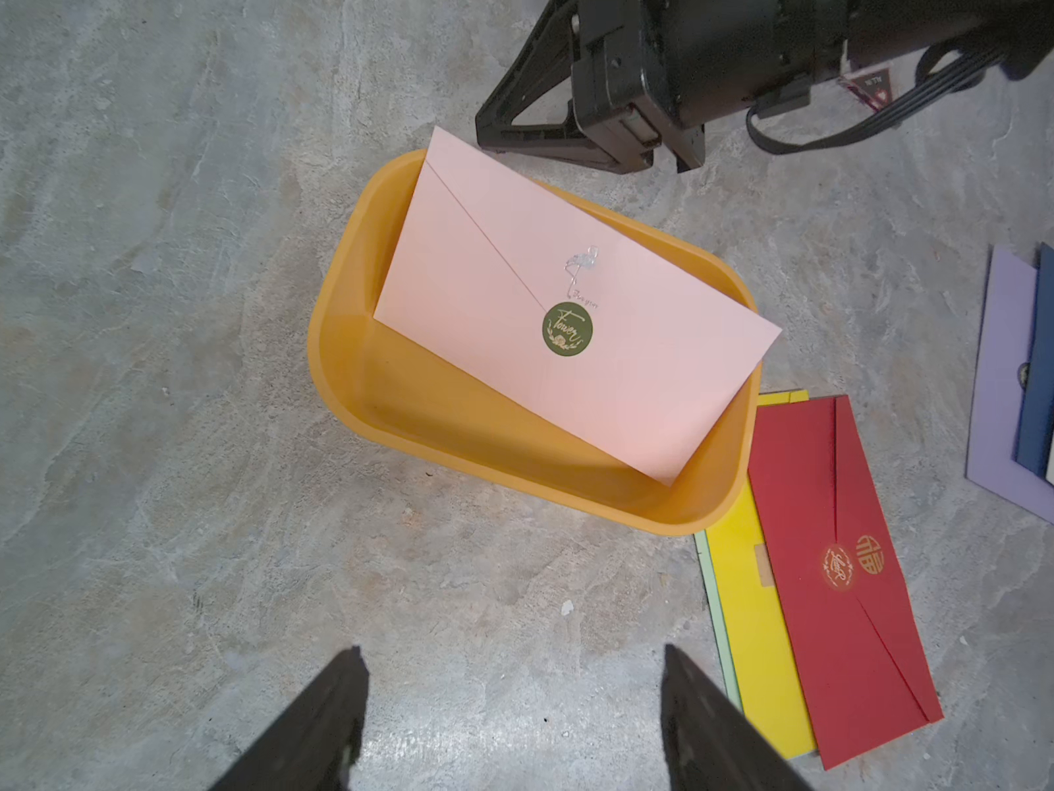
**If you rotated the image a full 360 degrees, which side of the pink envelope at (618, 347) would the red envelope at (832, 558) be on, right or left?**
Right.

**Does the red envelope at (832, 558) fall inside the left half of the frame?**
No.

